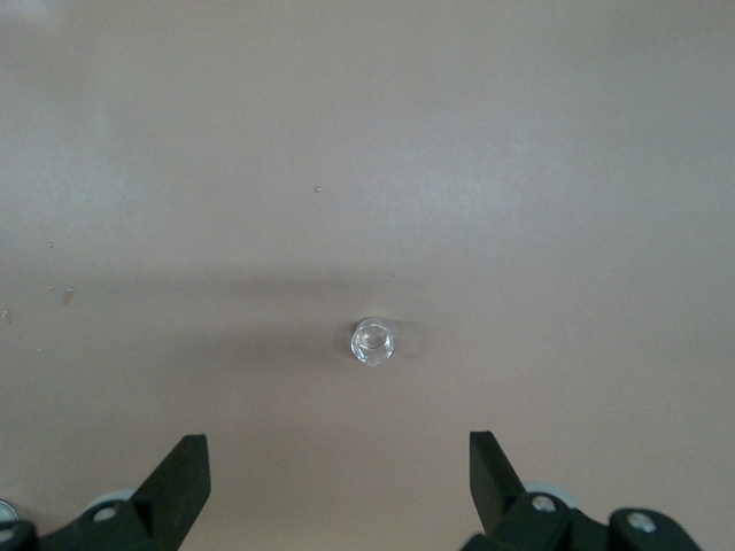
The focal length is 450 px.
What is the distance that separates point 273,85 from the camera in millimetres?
562

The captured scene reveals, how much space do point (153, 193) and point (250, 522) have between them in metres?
0.478

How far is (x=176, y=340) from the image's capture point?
0.603 meters

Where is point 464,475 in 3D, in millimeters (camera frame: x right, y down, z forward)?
(131, 277, 617)

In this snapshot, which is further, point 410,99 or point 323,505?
point 323,505

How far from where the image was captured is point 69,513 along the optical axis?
63.6cm

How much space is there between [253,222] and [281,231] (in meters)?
0.039

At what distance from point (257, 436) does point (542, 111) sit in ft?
1.881

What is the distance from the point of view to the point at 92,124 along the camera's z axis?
0.572 meters

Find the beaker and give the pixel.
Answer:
(373, 343)

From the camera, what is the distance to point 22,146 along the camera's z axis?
1.895 ft

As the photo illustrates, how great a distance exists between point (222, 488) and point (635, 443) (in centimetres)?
57.9

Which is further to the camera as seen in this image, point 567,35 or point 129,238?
point 129,238

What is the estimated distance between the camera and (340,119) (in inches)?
22.26

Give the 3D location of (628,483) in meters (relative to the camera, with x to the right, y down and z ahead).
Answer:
(0.359, 0.287, 0.613)

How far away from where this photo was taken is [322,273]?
0.588 m

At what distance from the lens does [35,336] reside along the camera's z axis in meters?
0.608

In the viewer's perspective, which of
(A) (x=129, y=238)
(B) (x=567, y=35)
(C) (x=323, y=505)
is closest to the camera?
(B) (x=567, y=35)
